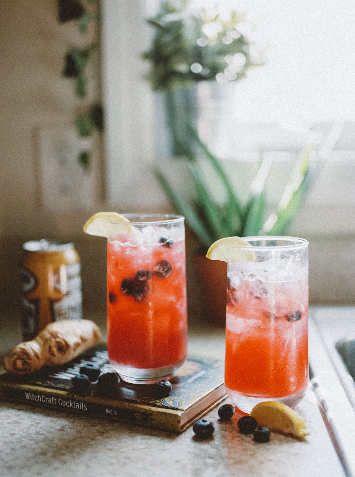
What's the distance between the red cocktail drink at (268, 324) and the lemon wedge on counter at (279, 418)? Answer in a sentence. distance from the red cocktail drink at (268, 324) to the lemon wedge on counter at (279, 418) is roughly 0.078 meters
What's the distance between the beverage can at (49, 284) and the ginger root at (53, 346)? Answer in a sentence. distance from the beverage can at (49, 284) to the ginger root at (53, 346) is roughly 0.114 meters
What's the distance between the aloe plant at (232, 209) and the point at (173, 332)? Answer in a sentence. distance from the aloe plant at (232, 209) to the point at (173, 332) is roughly 0.277 meters
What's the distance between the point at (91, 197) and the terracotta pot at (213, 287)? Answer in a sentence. distance from the point at (91, 197) to the terracotta pot at (213, 287) is roughly 0.234 meters
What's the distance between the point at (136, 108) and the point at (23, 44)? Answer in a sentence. distance from the point at (136, 108) to the point at (23, 44) is roughly 0.177 meters
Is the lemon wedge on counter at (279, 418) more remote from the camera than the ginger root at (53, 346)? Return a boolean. False
